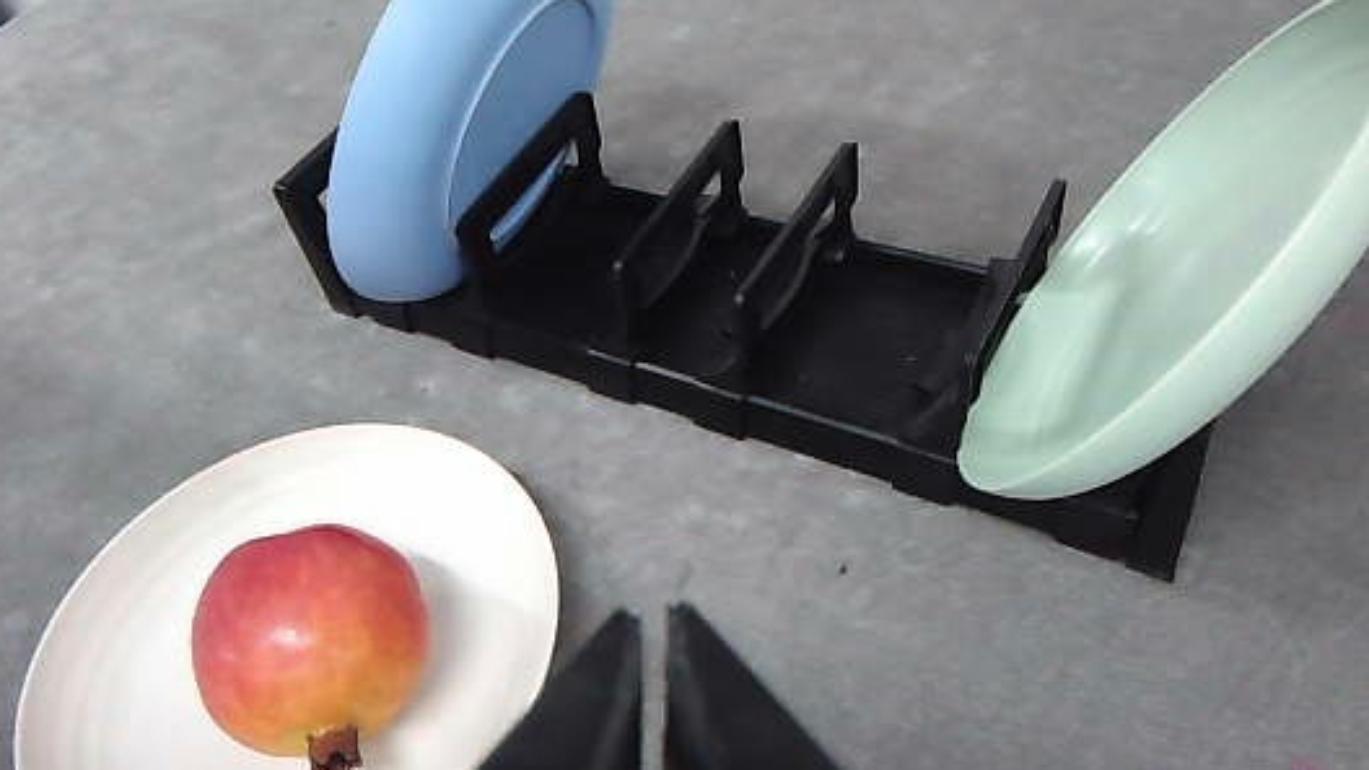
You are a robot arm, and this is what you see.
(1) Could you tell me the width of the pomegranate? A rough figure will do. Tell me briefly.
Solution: It measures about 8 cm.
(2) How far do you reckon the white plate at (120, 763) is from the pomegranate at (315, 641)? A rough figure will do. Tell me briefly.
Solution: Looks like 10 cm.
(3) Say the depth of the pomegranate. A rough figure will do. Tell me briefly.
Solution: Close to 38 cm.
